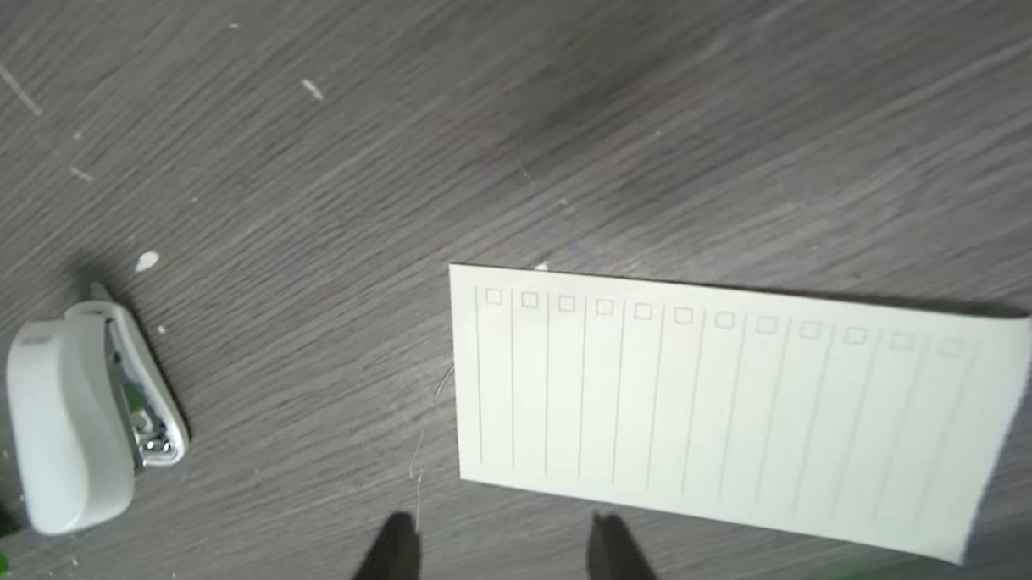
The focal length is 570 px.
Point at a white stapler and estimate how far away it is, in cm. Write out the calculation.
Pixel: (96, 417)
Edges: (35, 322), (124, 508)
Span in pixels = √((124 - 35)² + (508 - 322)²) = 206 px
Real span ≈ 5.8 cm
Depth = focal length × real span / span in pixels = 570 × 5.8 / 206 = 16.0 cm
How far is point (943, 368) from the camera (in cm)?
13.4
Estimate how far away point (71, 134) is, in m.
0.165
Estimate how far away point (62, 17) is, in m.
0.153
